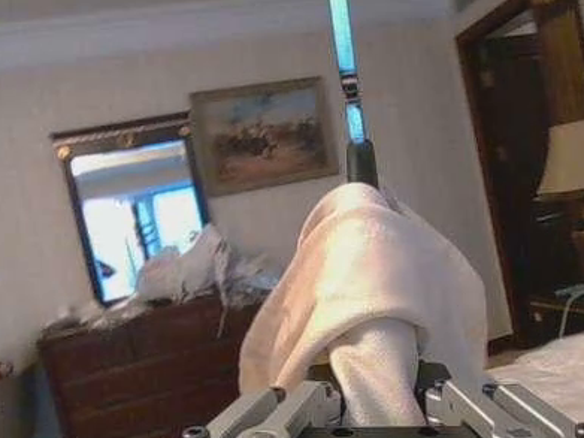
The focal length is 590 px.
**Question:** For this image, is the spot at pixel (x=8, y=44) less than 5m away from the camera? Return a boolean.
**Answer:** true

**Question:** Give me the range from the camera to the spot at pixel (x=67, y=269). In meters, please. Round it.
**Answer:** 3.3m

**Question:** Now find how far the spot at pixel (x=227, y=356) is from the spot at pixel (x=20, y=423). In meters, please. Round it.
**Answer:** 1.0m

